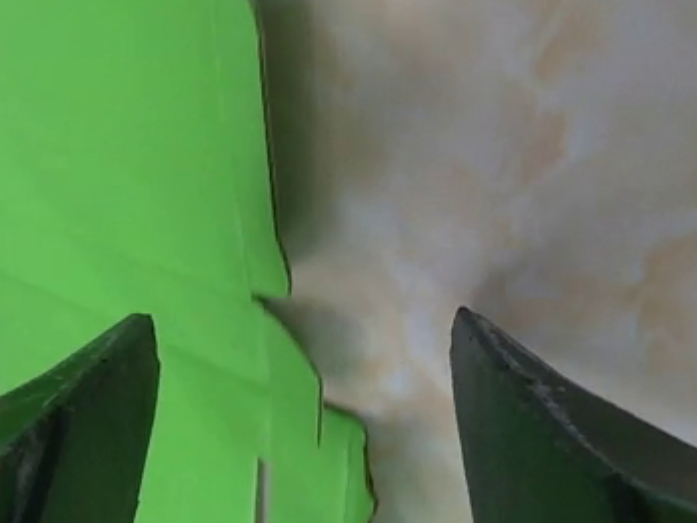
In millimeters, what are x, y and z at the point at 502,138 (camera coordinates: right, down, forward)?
(27, -22, 139)

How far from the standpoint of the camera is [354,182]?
16.0 centimetres

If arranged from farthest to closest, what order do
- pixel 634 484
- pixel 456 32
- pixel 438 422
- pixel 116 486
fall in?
pixel 438 422
pixel 456 32
pixel 116 486
pixel 634 484

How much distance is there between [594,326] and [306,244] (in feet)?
0.209

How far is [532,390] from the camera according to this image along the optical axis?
10.5cm

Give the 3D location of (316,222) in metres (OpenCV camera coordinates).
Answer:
(-0.007, -0.008, 0.169)

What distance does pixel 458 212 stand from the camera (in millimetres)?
149

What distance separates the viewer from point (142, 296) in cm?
21.0

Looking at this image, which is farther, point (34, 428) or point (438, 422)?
point (438, 422)

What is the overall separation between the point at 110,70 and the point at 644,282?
0.425 ft

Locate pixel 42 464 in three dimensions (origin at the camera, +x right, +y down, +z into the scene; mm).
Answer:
(-33, 22, 84)

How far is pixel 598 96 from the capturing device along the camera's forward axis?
5.00 inches

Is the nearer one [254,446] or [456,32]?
[456,32]

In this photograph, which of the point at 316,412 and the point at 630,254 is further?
the point at 316,412

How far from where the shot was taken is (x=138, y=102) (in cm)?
18.4

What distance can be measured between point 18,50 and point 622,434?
0.592 ft

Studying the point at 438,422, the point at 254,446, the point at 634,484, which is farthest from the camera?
the point at 254,446

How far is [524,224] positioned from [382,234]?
31 mm

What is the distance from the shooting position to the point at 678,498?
0.070m

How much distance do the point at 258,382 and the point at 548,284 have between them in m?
0.081

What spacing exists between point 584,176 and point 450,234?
1.14 inches

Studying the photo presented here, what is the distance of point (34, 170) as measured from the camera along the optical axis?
0.219m

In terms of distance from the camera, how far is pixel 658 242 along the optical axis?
13.0 cm
